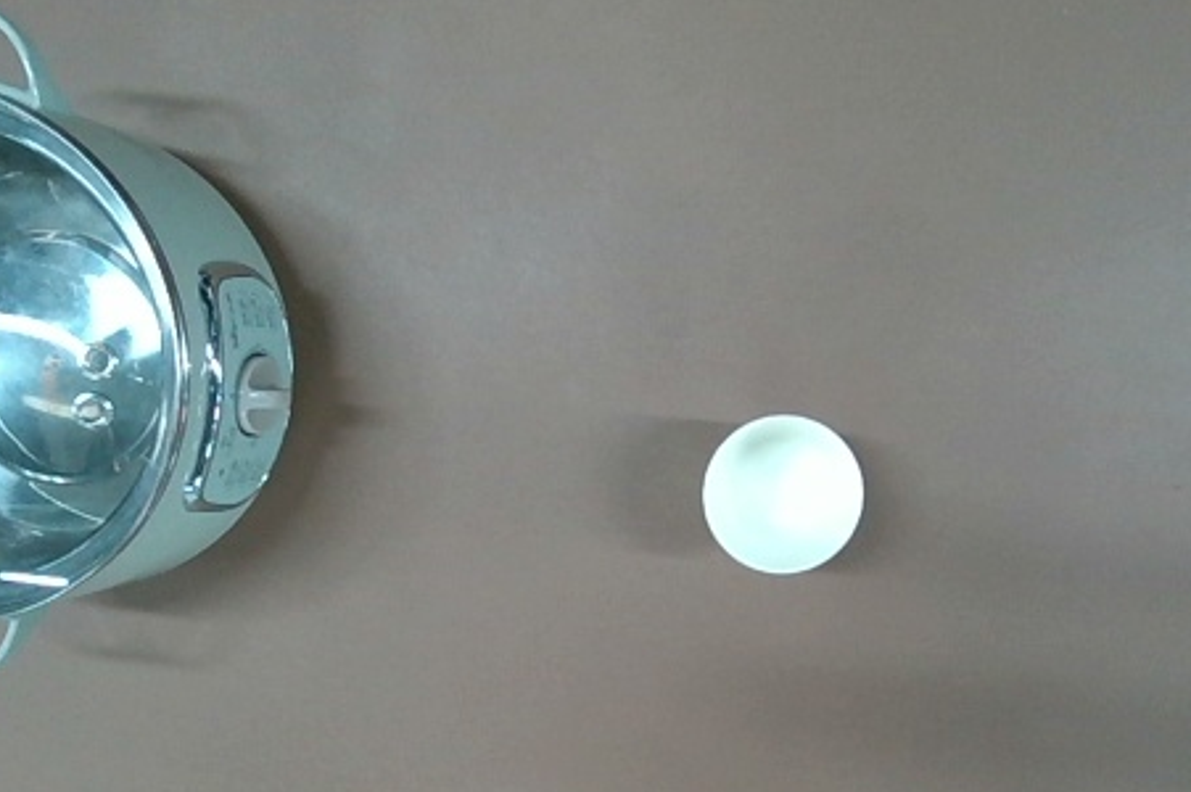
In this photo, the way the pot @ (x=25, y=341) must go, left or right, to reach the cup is right.
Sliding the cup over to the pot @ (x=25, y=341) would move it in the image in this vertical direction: up.
